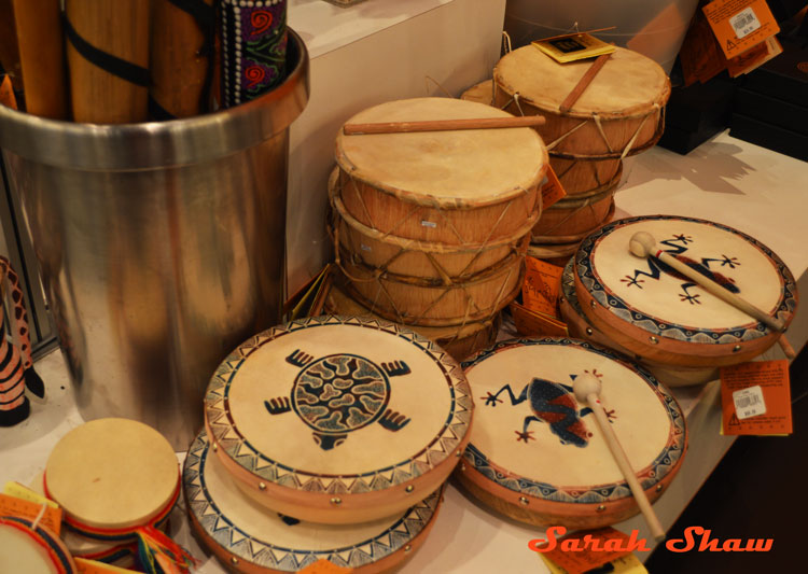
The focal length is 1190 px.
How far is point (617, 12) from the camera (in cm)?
159.2
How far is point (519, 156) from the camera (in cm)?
122.1
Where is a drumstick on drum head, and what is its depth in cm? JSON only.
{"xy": [710, 285], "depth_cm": 130.9}
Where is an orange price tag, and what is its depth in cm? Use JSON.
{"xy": [756, 399], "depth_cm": 131.1}
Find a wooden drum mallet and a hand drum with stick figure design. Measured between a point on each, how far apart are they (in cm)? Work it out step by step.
Wooden drum mallet: at (611, 439), depth ~ 116.9 cm
Hand drum with stick figure design: at (566, 435), depth ~ 118.7 cm
Offset across the image ~ 4.2 cm
Depth offset = 118.7 - 116.9 = 1.8 cm
Distance = sqrt(offset across the image**2 + depth offset**2) = sqrt(4.2**2 + 1.8**2) = 4.6 cm
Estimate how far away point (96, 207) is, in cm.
101.4
